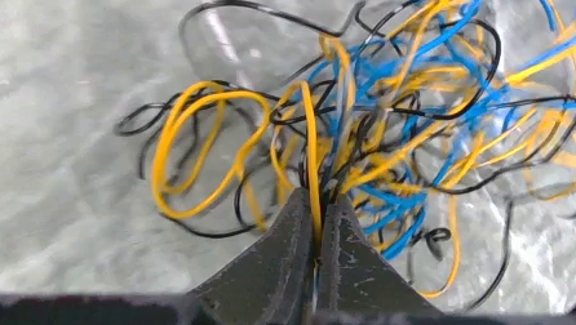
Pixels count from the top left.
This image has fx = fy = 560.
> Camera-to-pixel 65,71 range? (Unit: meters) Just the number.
0.182
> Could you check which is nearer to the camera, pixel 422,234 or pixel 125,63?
pixel 125,63
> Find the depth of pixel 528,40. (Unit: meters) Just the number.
0.255
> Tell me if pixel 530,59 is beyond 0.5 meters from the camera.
no
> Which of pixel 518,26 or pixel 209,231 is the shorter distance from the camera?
pixel 209,231
